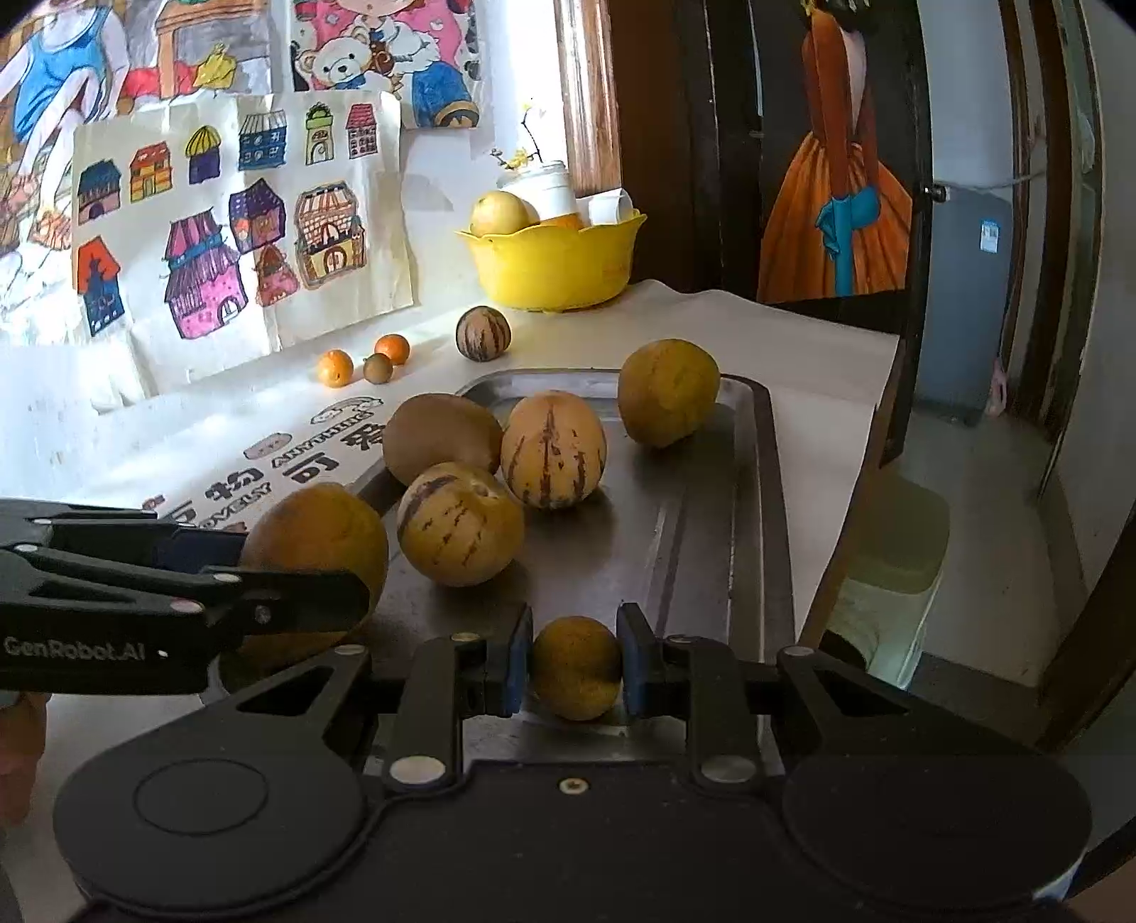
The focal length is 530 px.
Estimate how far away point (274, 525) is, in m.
0.159
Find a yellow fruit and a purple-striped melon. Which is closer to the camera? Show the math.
Yellow fruit: at (668, 383), depth ≈ 25.9 cm
Purple-striped melon: at (554, 446), depth ≈ 21.9 cm
Comparison: 21.9 < 25.9
Closer to the camera: purple-striped melon
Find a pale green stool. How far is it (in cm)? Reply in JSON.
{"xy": [889, 588], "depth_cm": 53.7}
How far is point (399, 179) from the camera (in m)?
0.484
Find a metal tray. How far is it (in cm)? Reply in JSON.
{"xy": [684, 533], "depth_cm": 21.7}
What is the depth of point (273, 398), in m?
0.412
